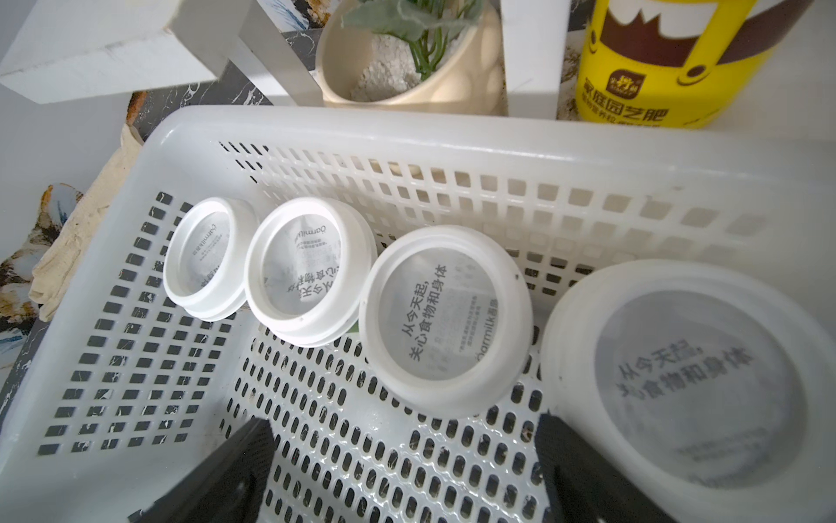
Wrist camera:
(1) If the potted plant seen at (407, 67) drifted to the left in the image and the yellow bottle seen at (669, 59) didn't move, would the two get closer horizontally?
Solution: No
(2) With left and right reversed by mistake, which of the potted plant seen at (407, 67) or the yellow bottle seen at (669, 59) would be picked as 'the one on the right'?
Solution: The potted plant
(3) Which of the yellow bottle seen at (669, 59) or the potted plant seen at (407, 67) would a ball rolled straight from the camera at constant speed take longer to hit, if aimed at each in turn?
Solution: The potted plant
